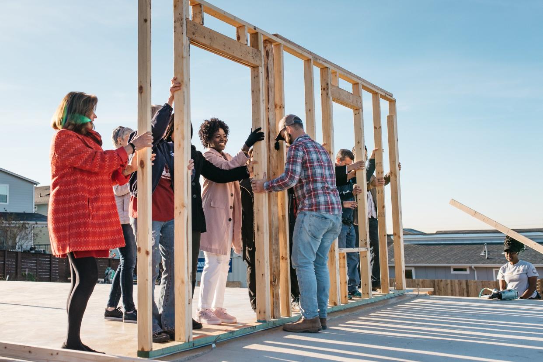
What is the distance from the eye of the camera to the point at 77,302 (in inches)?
127

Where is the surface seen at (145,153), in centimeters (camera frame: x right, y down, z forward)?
(-82, -18, 346)

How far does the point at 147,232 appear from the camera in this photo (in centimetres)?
341

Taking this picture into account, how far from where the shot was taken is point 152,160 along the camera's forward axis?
368 cm

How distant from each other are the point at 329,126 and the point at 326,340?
2639 millimetres

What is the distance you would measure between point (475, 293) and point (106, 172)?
1376cm

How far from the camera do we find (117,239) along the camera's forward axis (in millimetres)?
3355

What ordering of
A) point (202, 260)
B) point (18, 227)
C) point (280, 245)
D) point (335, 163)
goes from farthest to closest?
point (18, 227)
point (202, 260)
point (335, 163)
point (280, 245)

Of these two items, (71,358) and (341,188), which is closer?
(71,358)

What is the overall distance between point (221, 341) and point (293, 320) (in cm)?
111

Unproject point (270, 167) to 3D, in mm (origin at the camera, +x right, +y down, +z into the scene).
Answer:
(-10, -125, 4902)

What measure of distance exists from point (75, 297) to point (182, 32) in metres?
1.99

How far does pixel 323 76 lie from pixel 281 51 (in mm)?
867

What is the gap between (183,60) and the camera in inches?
152

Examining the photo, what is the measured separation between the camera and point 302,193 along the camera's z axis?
4488mm

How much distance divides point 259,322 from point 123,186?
1707 mm

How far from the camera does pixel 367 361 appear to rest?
3.23m

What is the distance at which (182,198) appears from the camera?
3.71 m

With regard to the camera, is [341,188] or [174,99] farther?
[341,188]

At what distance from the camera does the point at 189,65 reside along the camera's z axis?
3.89m

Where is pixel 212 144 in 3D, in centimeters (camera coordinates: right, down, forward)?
(-52, -32, 467)

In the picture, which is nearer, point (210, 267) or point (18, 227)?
point (210, 267)

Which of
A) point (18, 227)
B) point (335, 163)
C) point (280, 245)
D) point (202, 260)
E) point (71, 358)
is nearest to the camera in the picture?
point (71, 358)
